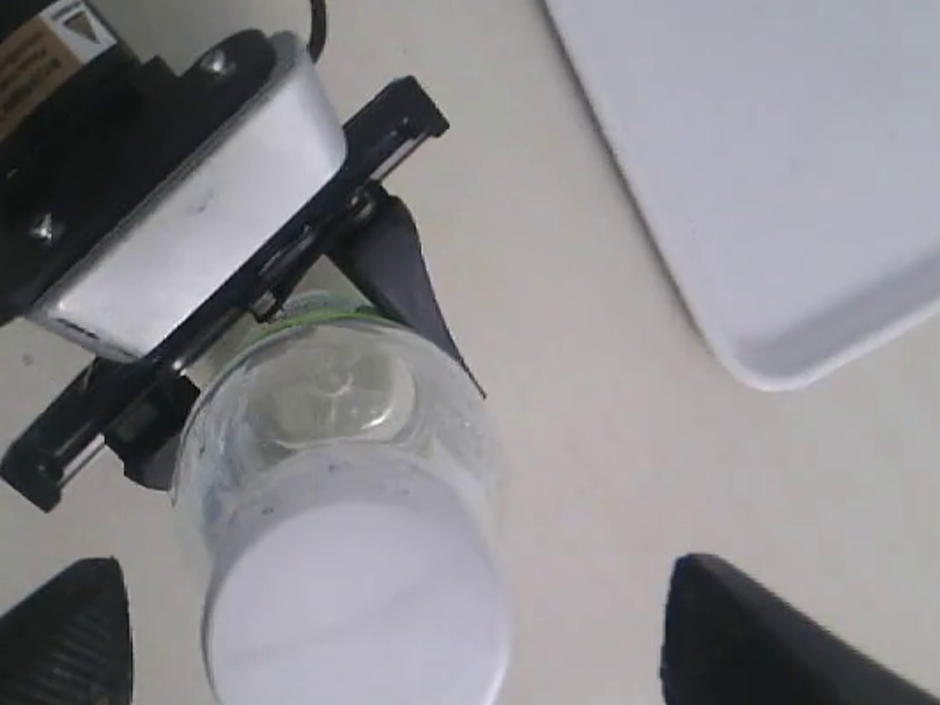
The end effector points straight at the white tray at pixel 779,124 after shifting 17 cm to the right and 4 cm up.
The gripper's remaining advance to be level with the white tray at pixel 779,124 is 29 cm.
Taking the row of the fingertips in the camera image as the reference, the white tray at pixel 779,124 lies above it.
